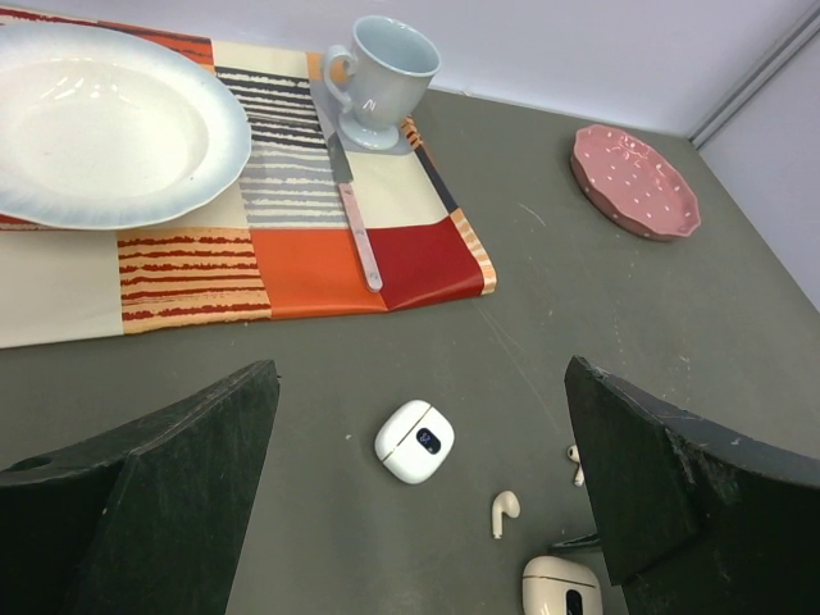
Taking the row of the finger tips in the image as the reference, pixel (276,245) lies above it.
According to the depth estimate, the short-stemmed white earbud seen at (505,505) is 33.9 cm from the camera.
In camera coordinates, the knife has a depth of 46.3 cm.
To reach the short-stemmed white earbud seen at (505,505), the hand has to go right.
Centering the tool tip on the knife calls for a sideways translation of 7.2 cm left.
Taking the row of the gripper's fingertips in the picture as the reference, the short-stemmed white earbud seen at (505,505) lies below it.
